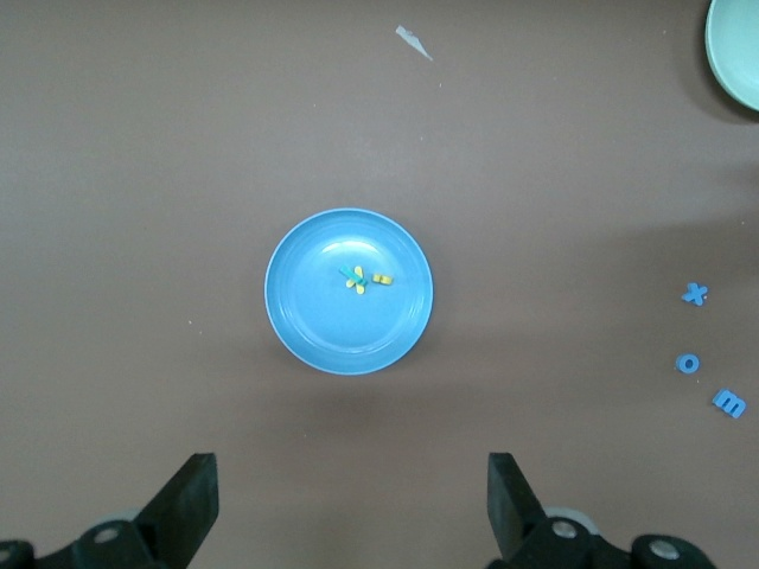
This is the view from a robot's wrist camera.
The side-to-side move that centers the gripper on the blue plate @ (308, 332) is 81 millimeters left.
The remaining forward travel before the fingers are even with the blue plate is 395 millimeters.
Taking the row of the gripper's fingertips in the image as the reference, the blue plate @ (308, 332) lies above it.
